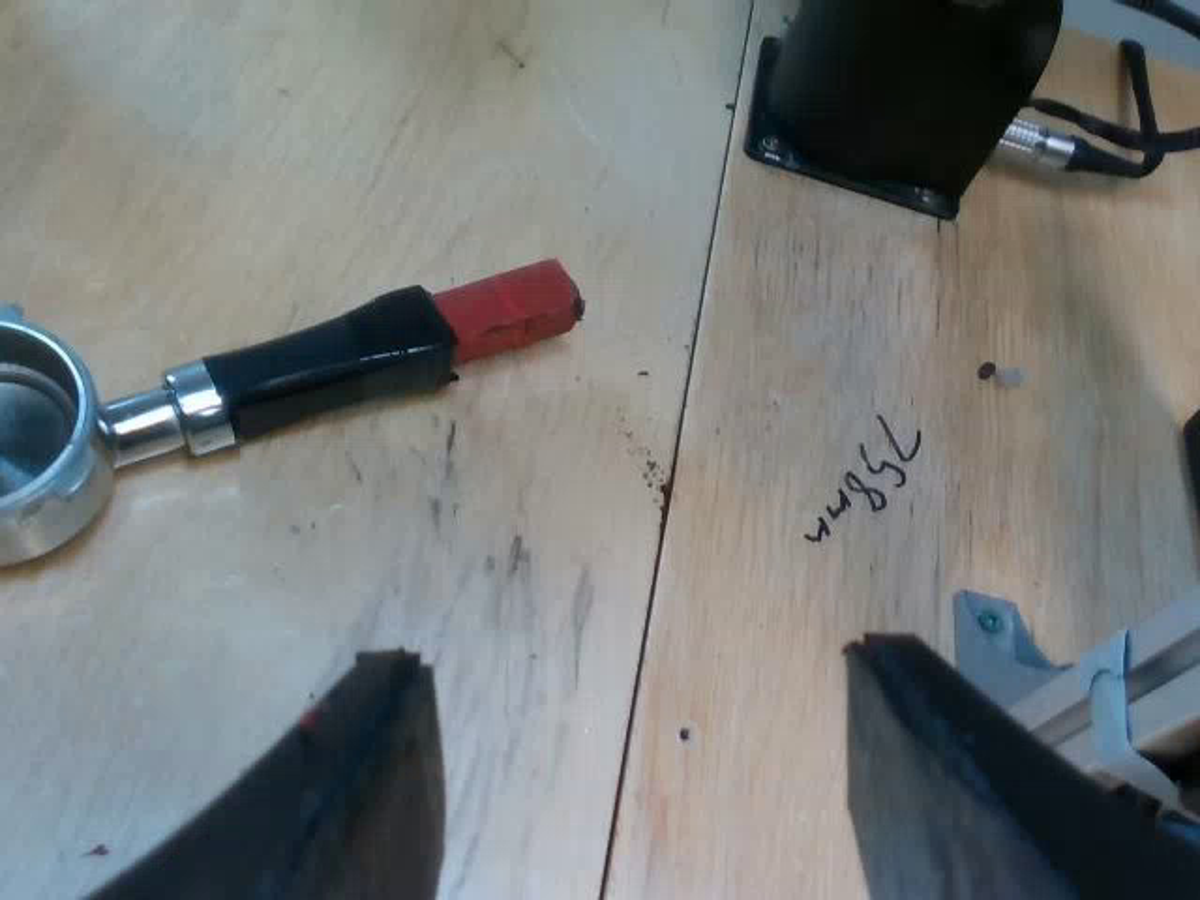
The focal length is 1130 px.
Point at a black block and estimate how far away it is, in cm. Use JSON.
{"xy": [900, 94], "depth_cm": 44.2}
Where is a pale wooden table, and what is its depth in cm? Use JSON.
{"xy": [375, 169], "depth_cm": 41.7}
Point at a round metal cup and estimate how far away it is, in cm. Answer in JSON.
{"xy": [42, 460], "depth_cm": 30.6}
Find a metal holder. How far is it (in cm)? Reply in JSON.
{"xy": [282, 372], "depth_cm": 33.1}
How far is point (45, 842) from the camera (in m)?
0.274
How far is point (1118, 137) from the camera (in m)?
0.532
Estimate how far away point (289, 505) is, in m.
0.336
